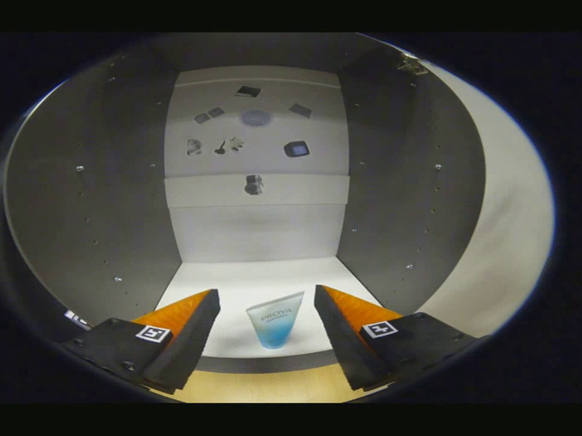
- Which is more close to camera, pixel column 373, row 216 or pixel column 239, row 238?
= pixel column 373, row 216
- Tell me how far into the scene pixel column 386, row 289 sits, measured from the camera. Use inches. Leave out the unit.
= 11.0
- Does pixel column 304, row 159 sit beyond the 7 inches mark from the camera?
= yep
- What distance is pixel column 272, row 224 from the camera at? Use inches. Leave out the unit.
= 16.6
